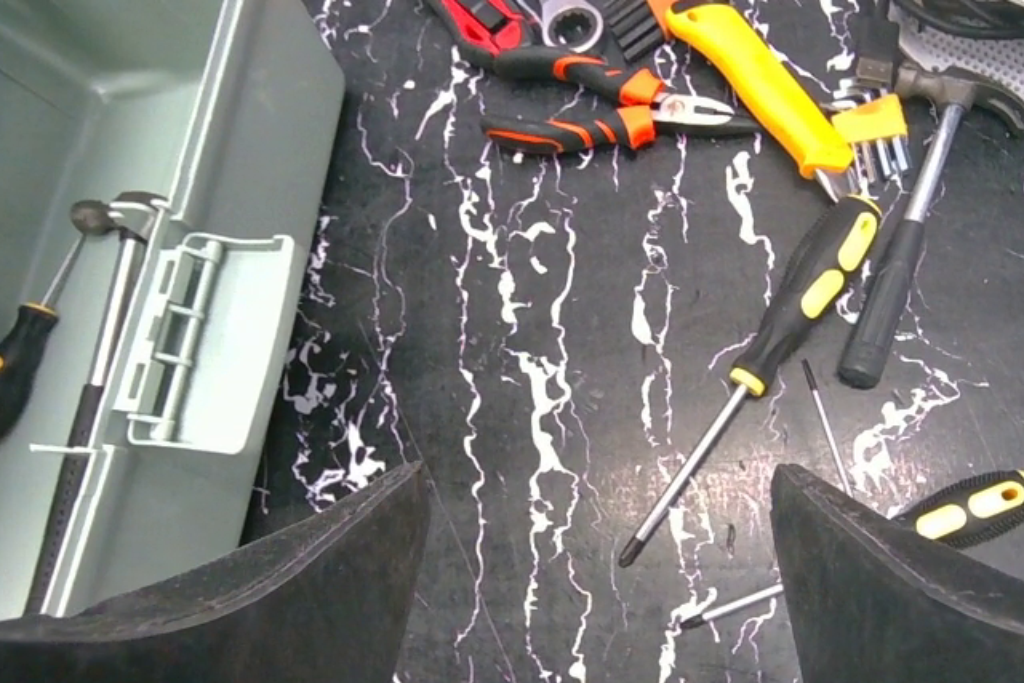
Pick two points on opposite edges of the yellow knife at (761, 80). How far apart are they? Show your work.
Actual span ~ 2.7 cm
Opposite edges: (740, 99), (781, 63)
Span in the image = sqrt((781 - 740)**2 + (99 - 63)**2) = 55 px
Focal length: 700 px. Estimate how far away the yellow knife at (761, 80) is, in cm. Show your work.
Distance from the camera = focal length * actual span / span in the image = 700 * 2.7 / 55 = 34.4 cm
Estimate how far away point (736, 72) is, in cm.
35.3
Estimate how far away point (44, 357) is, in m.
0.401
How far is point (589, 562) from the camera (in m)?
0.322
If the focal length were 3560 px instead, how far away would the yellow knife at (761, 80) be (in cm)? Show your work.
Distance from the camera = focal length * actual span / span in the image = 3560 * 2.7 / 55 = 174.8 cm
